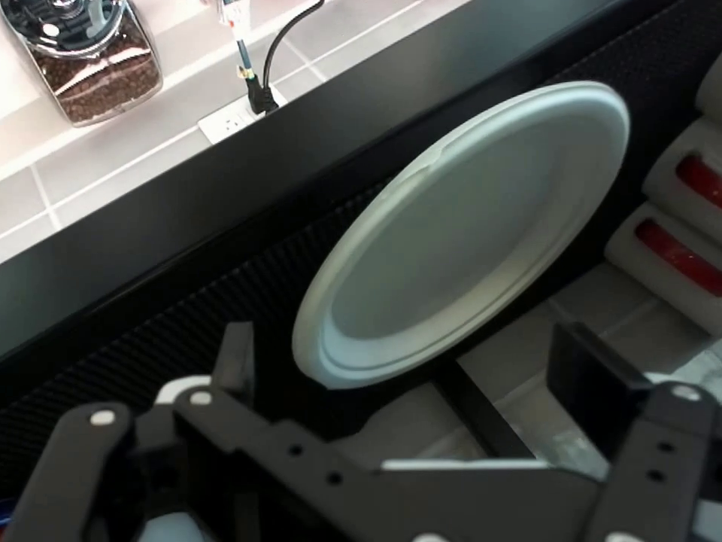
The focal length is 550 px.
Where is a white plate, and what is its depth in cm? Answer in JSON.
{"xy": [462, 234], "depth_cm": 29.8}
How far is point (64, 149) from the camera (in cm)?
78.3
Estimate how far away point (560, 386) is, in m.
0.153
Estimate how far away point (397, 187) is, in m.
0.229
